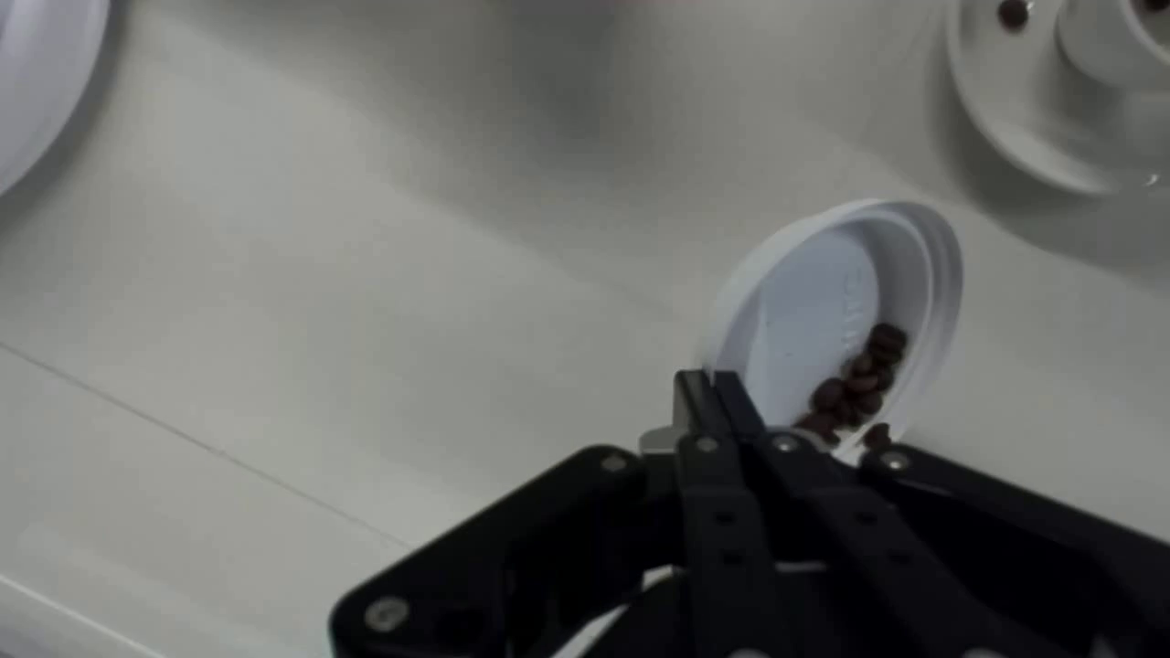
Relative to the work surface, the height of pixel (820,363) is 6.5 centimetres.
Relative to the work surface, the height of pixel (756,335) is 7.9 centimetres.
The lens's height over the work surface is 26.1 centimetres.
